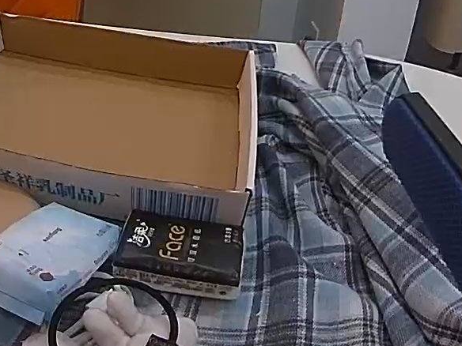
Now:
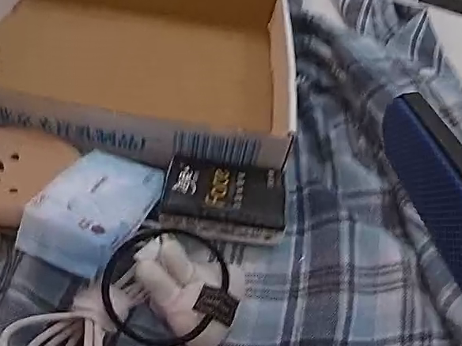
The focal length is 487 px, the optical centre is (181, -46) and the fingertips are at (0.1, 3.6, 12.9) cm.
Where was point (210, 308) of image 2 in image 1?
out of view
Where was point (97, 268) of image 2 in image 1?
[44, 315]
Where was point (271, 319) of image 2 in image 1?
out of view
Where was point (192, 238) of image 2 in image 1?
[144, 290]
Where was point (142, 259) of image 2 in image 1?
[91, 308]
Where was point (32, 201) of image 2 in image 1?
out of view
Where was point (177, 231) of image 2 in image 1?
[129, 283]
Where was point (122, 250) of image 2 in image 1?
[70, 299]
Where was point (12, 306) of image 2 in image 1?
out of view
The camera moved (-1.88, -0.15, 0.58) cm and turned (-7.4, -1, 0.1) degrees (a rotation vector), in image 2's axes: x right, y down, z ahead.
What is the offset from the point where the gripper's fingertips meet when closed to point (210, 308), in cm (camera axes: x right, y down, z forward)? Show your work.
Same point in image 1: out of view, so can't triangulate
Depth: about 16.3 cm
Right of the camera: about 1.2 cm
Down from the camera: about 14.8 cm
From the fingertips = (right, down, depth) - fingertips = (1.2, 14.8, 16.3) - (0.1, 3.6, 12.9) = (1.1, 11.2, 3.4) cm
Between the fingers? no
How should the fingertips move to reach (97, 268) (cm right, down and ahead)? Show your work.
Same point in image 1: (44, 315)
Lens distortion: too large to triangulate
Depth: about 17.0 cm
Right of the camera: about -3.5 cm
Down from the camera: about 13.1 cm
From the fingertips = (right, down, depth) - fingertips = (-3.5, 13.1, 17.0) - (0.1, 3.6, 12.9) = (-3.6, 9.5, 4.1) cm
Between the fingers? no
